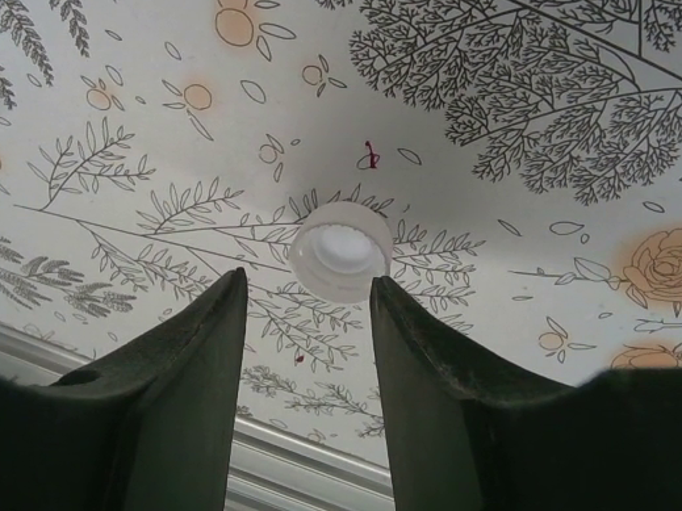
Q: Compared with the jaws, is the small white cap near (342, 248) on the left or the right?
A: Right.
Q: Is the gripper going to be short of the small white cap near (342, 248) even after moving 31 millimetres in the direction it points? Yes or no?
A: no
